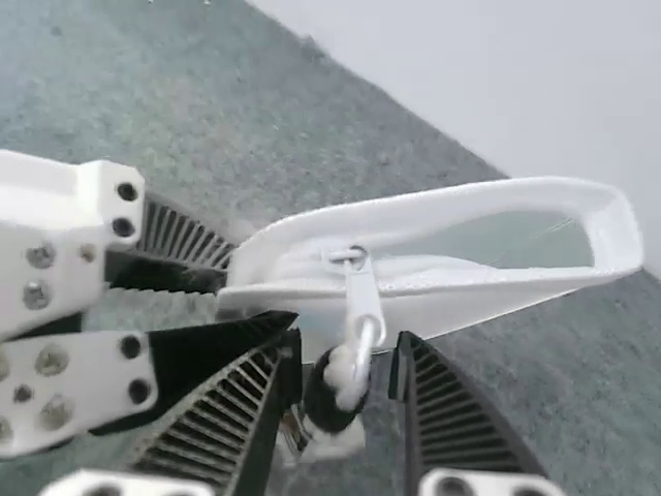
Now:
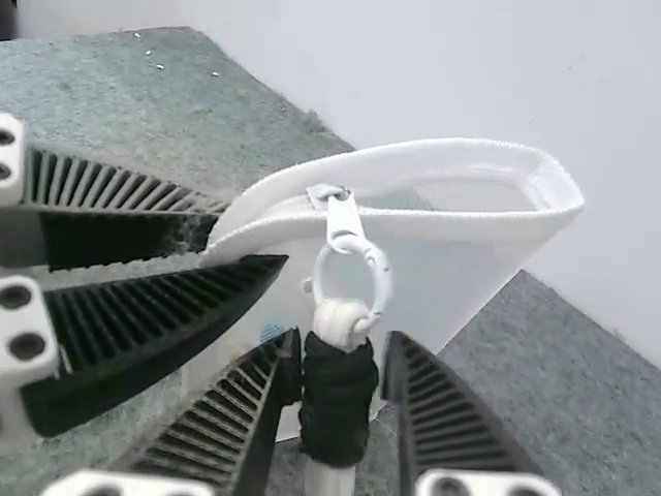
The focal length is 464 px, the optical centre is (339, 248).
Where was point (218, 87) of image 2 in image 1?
[210, 16]
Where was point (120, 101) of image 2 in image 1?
[113, 41]
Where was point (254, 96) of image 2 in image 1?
[248, 24]
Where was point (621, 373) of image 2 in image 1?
[620, 284]
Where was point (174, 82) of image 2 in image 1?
[165, 15]
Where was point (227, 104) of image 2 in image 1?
[221, 35]
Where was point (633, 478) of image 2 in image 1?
[626, 380]
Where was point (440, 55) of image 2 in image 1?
out of view
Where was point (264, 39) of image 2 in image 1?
out of view
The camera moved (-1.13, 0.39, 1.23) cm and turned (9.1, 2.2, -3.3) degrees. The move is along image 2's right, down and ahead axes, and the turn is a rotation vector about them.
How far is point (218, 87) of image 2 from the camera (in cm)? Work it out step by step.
In image 1: (210, 16)
Lens distortion: small
Without the rotation = (210, 16) rotated by (-9.1, -2.2, 3.3) degrees = (210, 93)
Parallax in x = 210 - 218 = -8 px, too small to triangulate
Estimated depth ≈ 51.7 cm
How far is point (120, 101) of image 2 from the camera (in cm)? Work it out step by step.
In image 1: (113, 41)
Lens distortion: small
Without the rotation = (113, 41) rotated by (-9.1, -2.2, 3.3) degrees = (114, 109)
Parallax in y = 109 - 101 = 8 px, too small to triangulate
Estimated depth ≈ 45.6 cm
